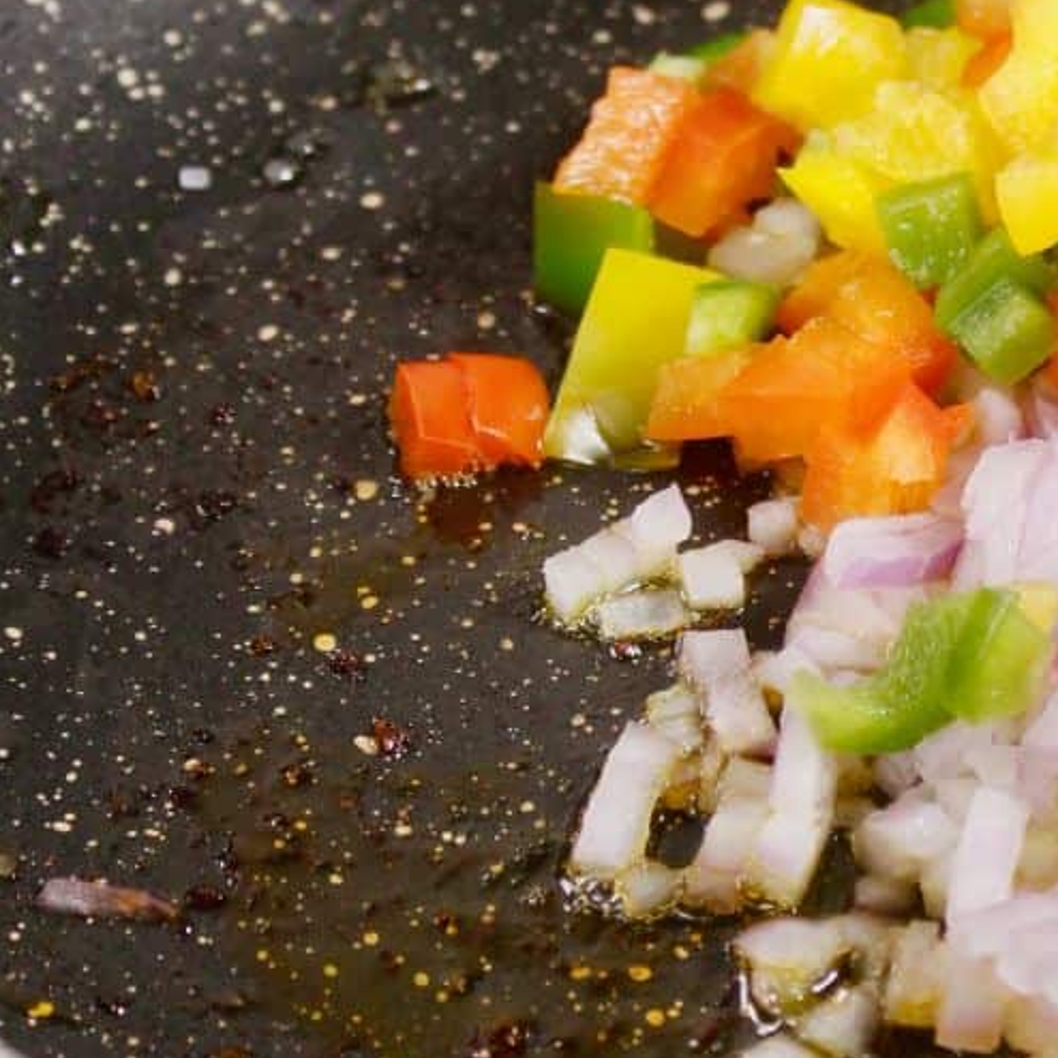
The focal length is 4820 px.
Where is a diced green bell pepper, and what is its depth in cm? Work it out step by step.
Pixel: (932, 675)
Edges: (814, 729), (1037, 626)
Size in pixels = sqrt((1037 - 814)^2 + (729 - 626)^2) = 246 px
True size: about 1.9 cm
Depth = focal length * true size / size in pixels = 4820 * 1.9 / 246 = 37.2 cm
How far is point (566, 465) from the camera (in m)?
0.405
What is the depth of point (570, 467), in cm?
40.5
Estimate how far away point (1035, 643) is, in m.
0.367
